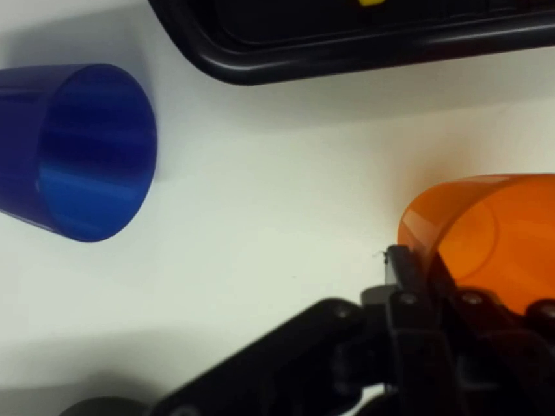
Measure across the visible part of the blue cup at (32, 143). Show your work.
Real span ≈ 6.4 cm
Opposite edges: (32, 66), (32, 224)
Span in pixels = 224 - 66 = 158 px
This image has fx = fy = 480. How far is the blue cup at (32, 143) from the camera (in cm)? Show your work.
Distance from the camera = focal length · real span / span in pixels = 480 · 6.4 / 158 = 19.4 cm
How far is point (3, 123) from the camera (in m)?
0.181
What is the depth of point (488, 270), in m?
0.225
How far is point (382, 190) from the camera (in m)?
0.246
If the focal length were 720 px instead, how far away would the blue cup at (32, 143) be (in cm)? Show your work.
Distance from the camera = focal length · real span / span in pixels = 720 · 6.4 / 158 = 29.2 cm
